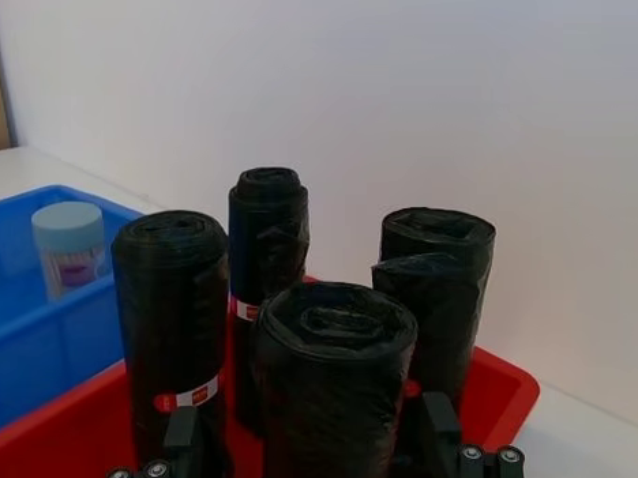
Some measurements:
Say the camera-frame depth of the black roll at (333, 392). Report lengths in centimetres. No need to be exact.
15 cm
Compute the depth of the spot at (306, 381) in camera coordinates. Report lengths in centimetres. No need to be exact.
16 cm
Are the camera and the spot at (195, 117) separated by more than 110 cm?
No
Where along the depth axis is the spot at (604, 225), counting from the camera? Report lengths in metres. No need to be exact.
0.33 m
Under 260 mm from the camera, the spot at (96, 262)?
No
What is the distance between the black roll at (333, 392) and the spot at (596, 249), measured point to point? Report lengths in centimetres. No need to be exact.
25 cm
